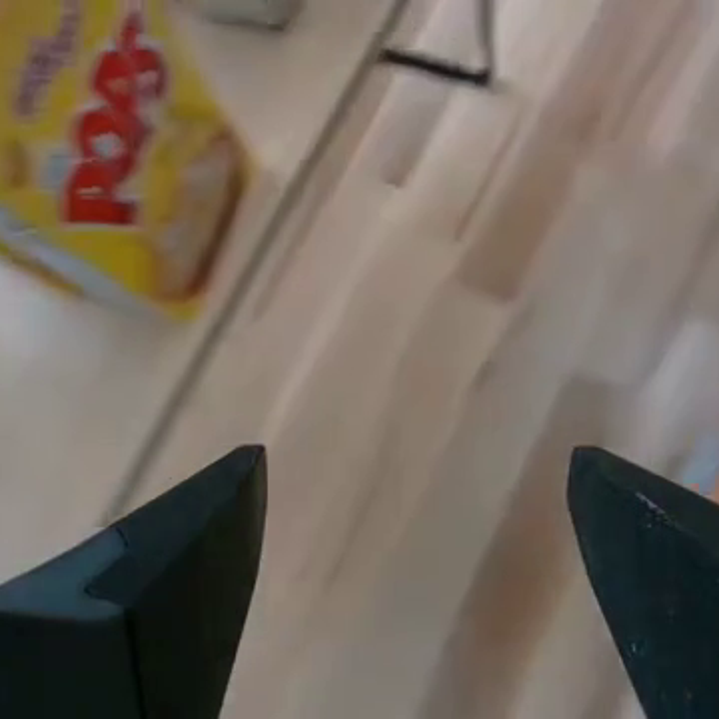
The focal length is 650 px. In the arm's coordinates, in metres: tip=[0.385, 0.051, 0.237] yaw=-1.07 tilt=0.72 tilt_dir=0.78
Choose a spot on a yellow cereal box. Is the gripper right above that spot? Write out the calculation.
Yellow cereal box: pixel (32, 110)
Where the gripper would land: (501, 553)
Error right in the image ≈ -0.089 m
Error up in the image ≈ 0.089 m
Image right, in the arm's axes = (cos(yaw), sin(yaw)) = (cos(-1.07), sin(-1.07)) = (0.480, -0.877)
Image up, in the arm's axes = (-sin(yaw), cos(yaw)) = (0.877, 0.480)
Move = error right × image right + error up × image up = -0.089 × (0.480, -0.877) + 0.089 × (0.877, 0.480) = (0.035, 0.121) m
Target = tip + move = (0.385, 0.051) + (0.035, 0.121) = (0.420, 0.172) m
Length of the move = √(0.035² + 0.121²) = 0.126 m
Lined up (within 0.02 m)? 0.126 ≥ 0.02, so no
